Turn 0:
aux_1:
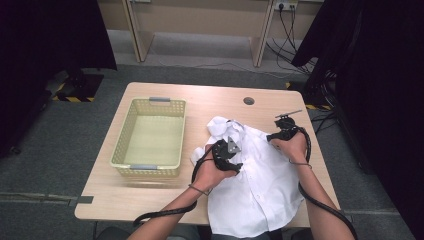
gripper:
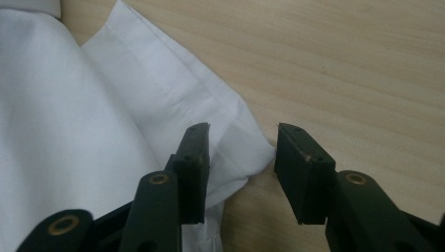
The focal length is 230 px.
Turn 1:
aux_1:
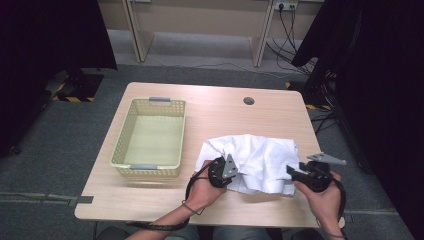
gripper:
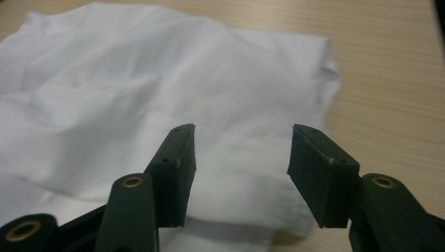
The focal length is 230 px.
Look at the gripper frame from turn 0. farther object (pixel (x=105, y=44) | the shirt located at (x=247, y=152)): pixel (x=105, y=44)
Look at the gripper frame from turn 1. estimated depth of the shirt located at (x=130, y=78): 20.9 centimetres
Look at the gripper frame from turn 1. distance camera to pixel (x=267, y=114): 18.2 centimetres
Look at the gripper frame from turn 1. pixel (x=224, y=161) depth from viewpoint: 16.4 centimetres
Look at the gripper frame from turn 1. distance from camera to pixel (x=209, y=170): 16.1 centimetres
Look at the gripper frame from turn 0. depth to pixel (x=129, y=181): 9.5 centimetres
